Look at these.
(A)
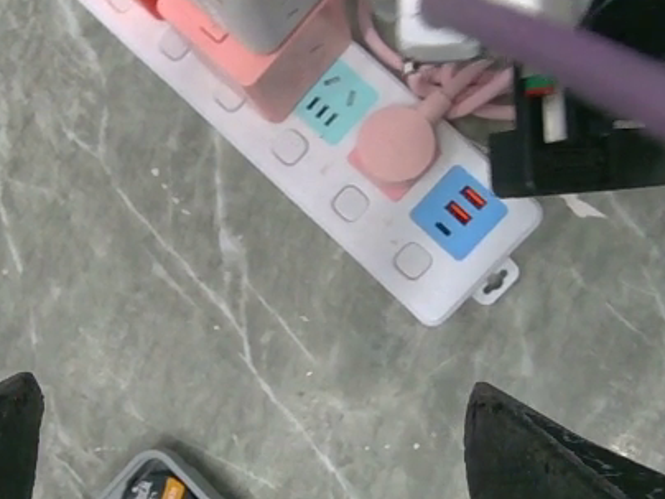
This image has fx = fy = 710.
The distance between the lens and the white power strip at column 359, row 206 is 13.9 in.
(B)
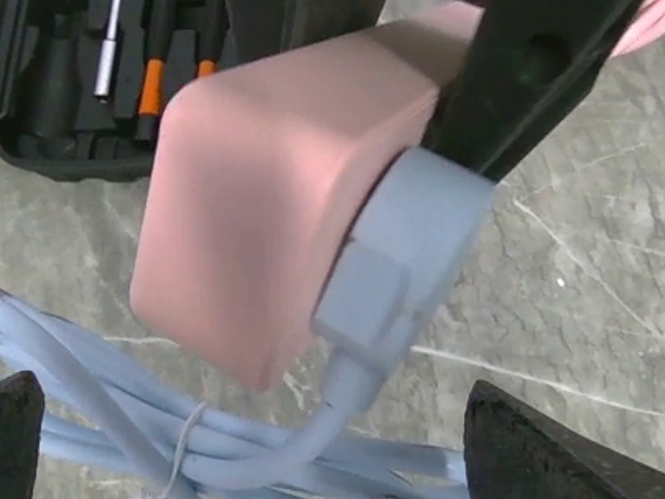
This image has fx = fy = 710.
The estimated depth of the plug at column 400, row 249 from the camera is 4.1 in.
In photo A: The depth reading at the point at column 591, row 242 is 14.5 in.
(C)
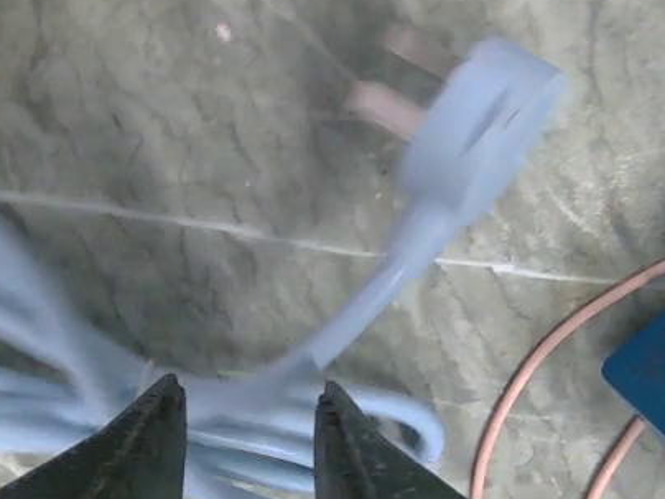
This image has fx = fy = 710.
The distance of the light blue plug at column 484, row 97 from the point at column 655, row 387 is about 3.2 in.
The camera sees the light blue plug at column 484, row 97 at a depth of 6.1 in.
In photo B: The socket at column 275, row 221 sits 3.7 in from the camera.
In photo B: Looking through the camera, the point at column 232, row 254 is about 3.9 in away.
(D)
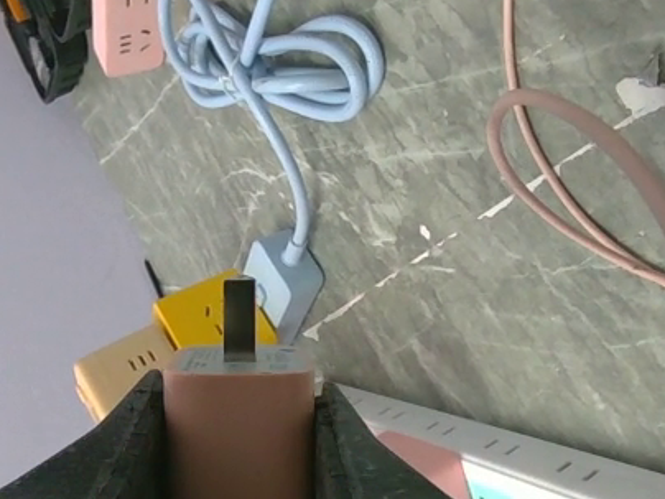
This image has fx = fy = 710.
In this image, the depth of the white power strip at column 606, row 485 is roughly 10.4 in.
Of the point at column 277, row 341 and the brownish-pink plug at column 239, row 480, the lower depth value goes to the brownish-pink plug at column 239, row 480.
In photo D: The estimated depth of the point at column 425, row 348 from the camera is 14.4 in.
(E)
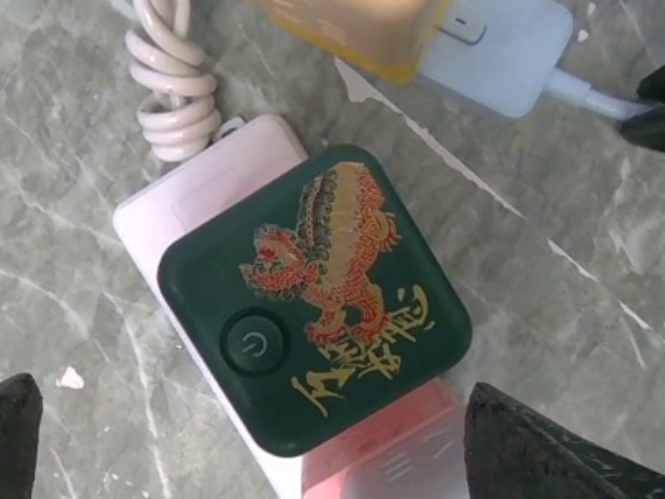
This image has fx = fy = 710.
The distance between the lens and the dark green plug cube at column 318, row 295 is 6.1 in.
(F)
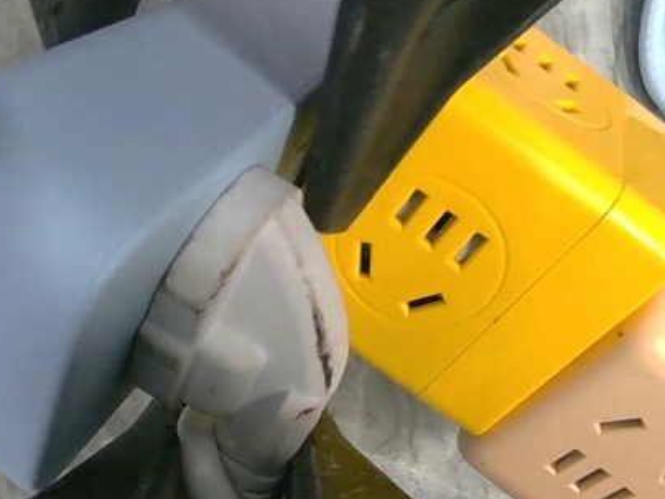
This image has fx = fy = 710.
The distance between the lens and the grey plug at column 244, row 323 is 3.3 in.
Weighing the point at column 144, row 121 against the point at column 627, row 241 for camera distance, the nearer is the point at column 144, row 121.
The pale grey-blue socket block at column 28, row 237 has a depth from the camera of 2.5 in.
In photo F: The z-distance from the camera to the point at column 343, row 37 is 3.2 in.
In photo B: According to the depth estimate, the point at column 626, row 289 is 13.5 in from the camera.
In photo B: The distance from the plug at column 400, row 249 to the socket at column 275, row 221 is 0.8 in.
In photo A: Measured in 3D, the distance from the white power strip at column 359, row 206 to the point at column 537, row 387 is 5.1 in.
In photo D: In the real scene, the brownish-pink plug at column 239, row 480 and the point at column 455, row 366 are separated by 9.9 in, point to point.
